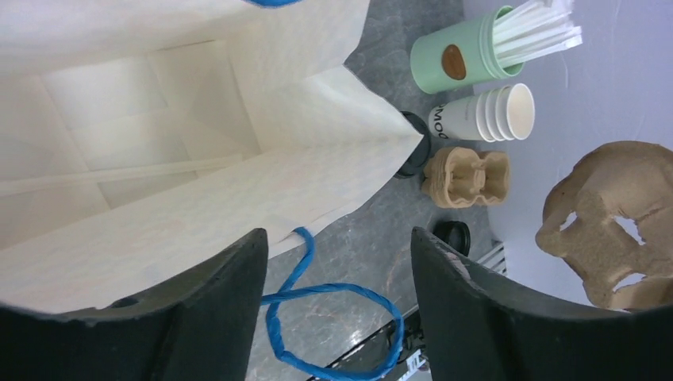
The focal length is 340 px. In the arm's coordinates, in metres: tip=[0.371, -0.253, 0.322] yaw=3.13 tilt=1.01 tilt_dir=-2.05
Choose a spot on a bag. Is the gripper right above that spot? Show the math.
Bag: pixel (183, 140)
Spot straight below the gripper: (183, 203)
Offset right in the picture ≈ 0.000 m
Offset up in the picture ≈ 0.072 m
Picture right, in the arm's axes = (cos(yaw), sin(yaw)) = (cos(3.13), sin(3.13)) = (-1.000, 0.012)
Picture up, in the arm's axes = (-sin(yaw), cos(yaw)) = (-0.012, -1.000)
Move = offset right × picture right + offset up × picture up = 0.000 × (-1.000, 0.012) + 0.072 × (-0.012, -1.000) = (-0.001, -0.072) m
New position = tip + move = (0.371, -0.253) + (-0.001, -0.072) = (0.370, -0.325) m
Length of the move = √((-0.001)² + (-0.072)²) = 0.072 m
Lined up (within 0.02 m)? 0.072 ≥ 0.02, so no
